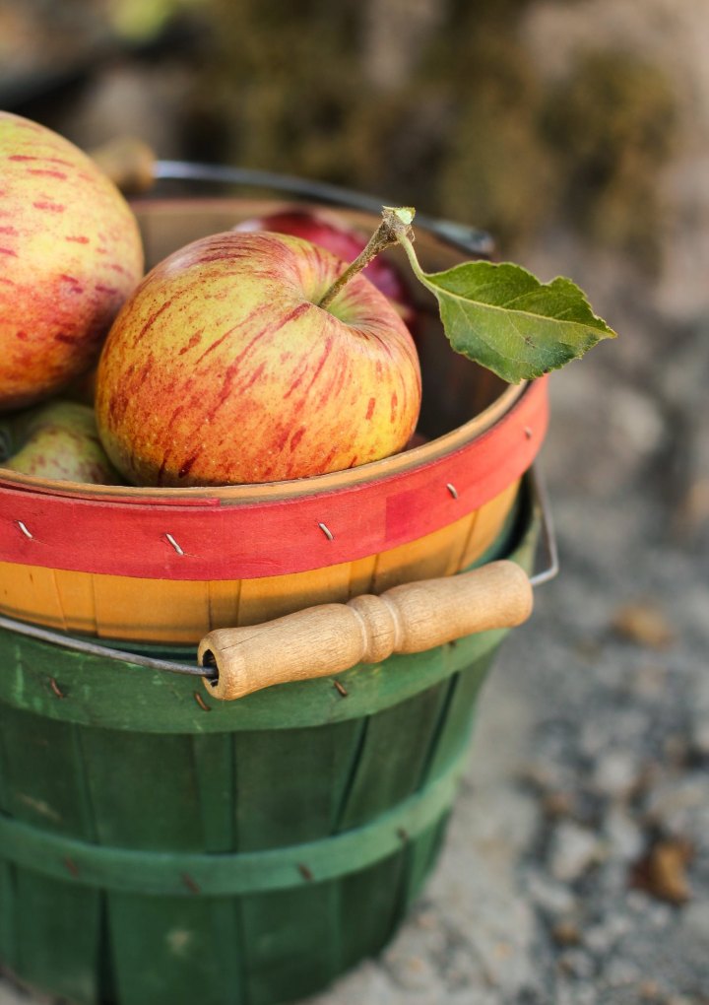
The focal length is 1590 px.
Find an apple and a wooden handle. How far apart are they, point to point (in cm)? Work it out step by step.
Apple: at (252, 368), depth ~ 37.3 cm
Wooden handle: at (363, 631), depth ~ 37.7 cm
Offset across the image ~ 6.7 cm
Depth offset = 37.7 - 37.3 = 0.4 cm
Straight-line distance = sqrt(offset across the image**2 + depth offset**2) = sqrt(6.7**2 + 0.4**2) = 6.7 cm
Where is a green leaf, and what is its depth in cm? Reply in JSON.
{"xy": [512, 317], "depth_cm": 38.7}
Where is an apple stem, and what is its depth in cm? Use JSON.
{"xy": [375, 245], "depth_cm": 38.0}
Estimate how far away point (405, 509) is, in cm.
38.2
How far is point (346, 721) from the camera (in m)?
0.412
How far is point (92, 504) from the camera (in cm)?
36.1
